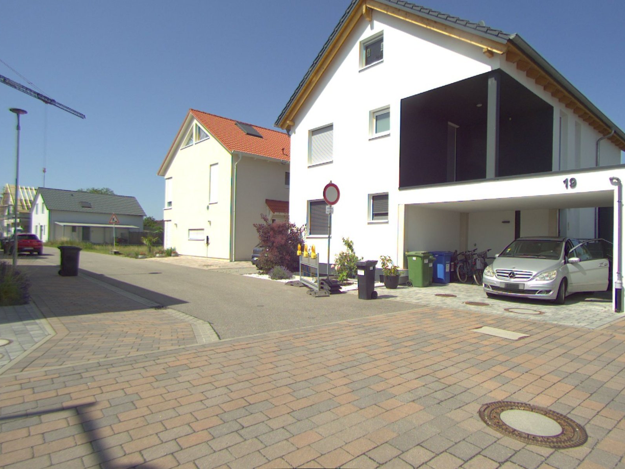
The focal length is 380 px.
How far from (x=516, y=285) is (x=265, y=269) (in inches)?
372

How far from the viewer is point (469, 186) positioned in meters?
10.8

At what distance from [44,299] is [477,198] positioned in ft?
37.2

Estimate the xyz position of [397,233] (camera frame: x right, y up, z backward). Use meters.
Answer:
(2.80, 0.04, -12.61)

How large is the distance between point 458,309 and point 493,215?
8.17 metres

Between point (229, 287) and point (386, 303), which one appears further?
point (229, 287)

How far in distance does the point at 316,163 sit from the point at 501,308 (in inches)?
385

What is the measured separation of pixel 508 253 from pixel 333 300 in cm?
463

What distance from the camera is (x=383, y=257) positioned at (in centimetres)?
1151

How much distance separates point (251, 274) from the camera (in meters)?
13.9

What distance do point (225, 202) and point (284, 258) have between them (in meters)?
7.23

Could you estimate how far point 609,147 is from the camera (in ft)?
60.8

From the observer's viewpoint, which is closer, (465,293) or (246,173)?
(465,293)

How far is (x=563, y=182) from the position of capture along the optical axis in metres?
9.02

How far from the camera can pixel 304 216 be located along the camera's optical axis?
16.2 metres

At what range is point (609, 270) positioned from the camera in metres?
8.30

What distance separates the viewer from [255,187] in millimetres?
22162

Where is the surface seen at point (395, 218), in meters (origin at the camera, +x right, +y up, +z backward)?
(2.74, 0.51, -12.66)

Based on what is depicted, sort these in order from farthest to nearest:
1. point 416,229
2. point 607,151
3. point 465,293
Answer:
point 607,151, point 416,229, point 465,293

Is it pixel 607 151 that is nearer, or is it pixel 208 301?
pixel 208 301

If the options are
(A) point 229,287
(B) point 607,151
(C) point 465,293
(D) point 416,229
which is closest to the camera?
(C) point 465,293

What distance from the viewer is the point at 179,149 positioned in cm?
2610

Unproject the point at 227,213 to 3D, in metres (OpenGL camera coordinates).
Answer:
(-4.63, 1.07, -21.05)
